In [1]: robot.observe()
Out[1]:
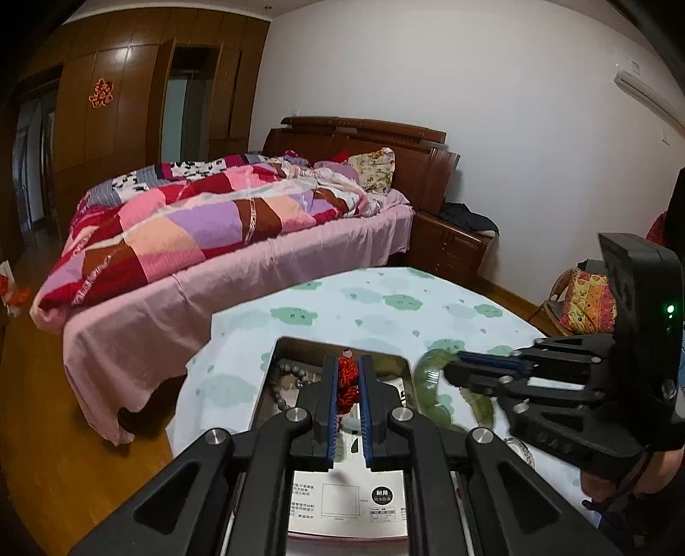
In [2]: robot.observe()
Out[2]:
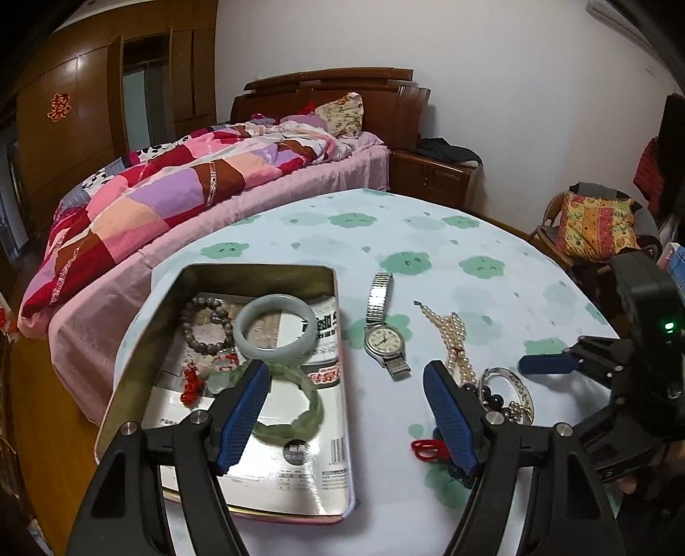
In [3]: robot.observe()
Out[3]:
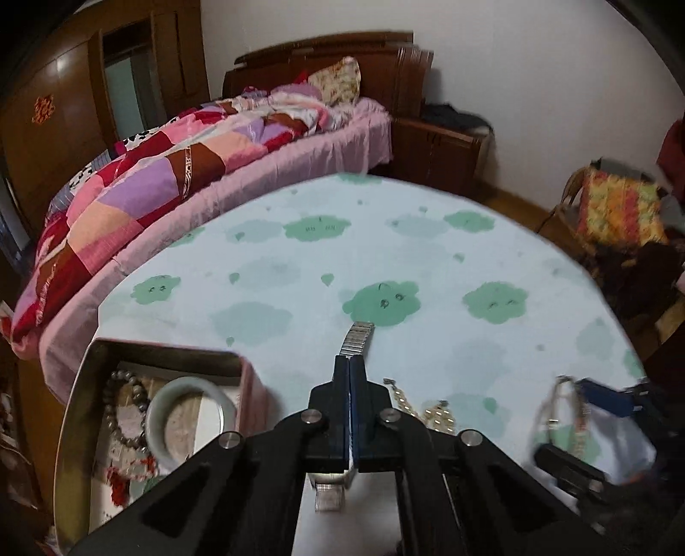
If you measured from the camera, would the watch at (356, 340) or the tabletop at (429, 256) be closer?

Going with the watch.

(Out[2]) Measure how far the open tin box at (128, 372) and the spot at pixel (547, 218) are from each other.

144.8 cm or so.

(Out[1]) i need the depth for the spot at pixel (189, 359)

Around 72.7 cm.

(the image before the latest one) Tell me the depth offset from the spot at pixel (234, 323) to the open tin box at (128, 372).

Around -8.7 cm, I think.

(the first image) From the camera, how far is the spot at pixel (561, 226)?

136.8 cm from the camera.

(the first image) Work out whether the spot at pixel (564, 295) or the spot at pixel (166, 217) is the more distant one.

The spot at pixel (564, 295), by depth.

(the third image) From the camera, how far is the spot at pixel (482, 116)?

122.5 cm, roughly.

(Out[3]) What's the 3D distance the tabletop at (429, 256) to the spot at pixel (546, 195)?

Best guess: 175.5 cm.

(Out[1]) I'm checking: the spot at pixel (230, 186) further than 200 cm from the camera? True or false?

false

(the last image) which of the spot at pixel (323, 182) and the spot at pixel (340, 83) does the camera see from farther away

The spot at pixel (340, 83) is deeper.

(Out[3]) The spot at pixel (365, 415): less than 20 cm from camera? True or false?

true

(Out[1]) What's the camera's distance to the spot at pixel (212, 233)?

76.4 cm.

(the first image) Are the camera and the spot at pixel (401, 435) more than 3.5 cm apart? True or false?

true

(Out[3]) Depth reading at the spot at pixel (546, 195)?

Around 129.5 cm.

